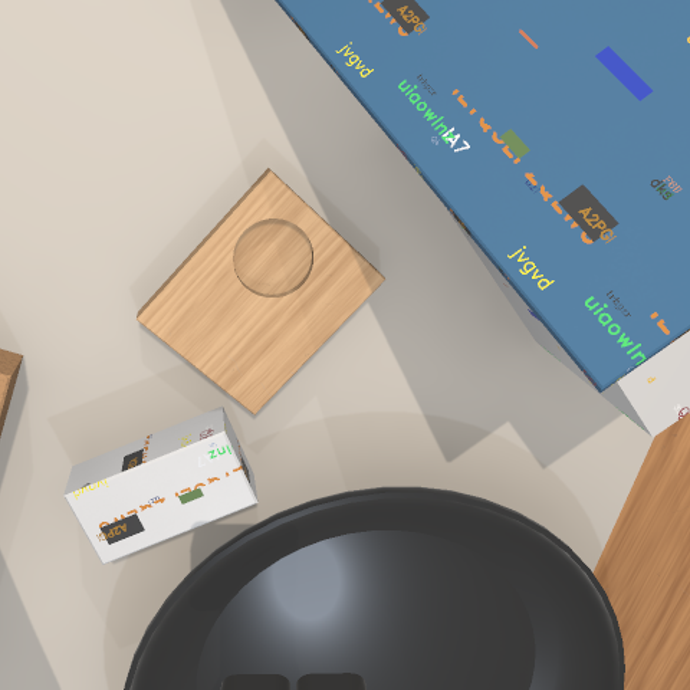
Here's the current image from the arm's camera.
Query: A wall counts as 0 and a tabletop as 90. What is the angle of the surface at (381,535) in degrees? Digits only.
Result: 86
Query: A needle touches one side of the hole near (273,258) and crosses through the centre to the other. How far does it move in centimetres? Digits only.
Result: 3
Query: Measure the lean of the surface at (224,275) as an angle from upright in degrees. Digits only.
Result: 90
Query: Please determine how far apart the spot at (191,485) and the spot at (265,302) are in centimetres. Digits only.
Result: 7
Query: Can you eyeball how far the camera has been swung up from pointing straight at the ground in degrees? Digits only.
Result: 22
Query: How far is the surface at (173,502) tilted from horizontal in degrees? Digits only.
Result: 0
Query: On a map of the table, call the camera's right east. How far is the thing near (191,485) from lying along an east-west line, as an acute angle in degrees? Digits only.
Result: 20
